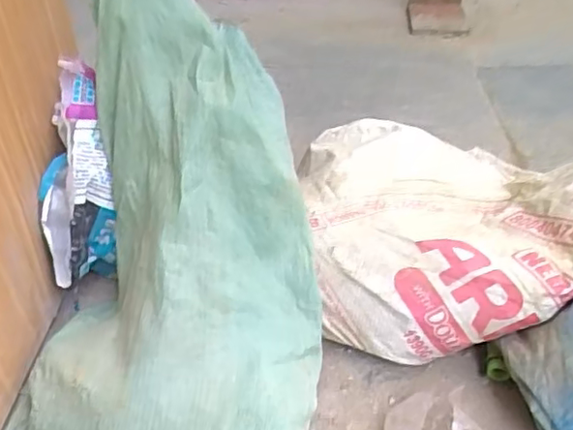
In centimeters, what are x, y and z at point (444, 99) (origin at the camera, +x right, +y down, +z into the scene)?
(31.6, -23.1, 125.1)

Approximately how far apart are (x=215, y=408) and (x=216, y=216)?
0.209 m

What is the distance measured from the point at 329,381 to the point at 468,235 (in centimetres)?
24.7

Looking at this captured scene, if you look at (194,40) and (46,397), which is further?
(194,40)

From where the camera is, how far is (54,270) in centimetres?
80.2

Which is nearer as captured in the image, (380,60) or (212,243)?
(212,243)

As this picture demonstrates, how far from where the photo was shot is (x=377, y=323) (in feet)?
2.430

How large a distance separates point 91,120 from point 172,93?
0.380 feet

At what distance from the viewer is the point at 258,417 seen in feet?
2.139

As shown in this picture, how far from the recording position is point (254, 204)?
0.732 m

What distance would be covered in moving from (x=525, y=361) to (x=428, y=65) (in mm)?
790

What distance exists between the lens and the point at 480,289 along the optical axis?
0.712 metres

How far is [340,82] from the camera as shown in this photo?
4.110 feet

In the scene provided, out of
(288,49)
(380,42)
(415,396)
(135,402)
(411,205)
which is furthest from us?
(380,42)

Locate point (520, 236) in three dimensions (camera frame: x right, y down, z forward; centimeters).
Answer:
(29.2, 2.7, 78.3)

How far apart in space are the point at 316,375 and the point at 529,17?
1.073m

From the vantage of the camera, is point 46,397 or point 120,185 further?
point 120,185

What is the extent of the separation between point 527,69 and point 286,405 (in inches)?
36.32

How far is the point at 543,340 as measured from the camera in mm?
684

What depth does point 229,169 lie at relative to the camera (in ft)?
2.359

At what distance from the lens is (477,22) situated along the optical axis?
56.67 inches

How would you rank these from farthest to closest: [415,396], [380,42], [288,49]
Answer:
1. [380,42]
2. [288,49]
3. [415,396]

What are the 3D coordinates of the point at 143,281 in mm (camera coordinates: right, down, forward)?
(-160, 74, 702)
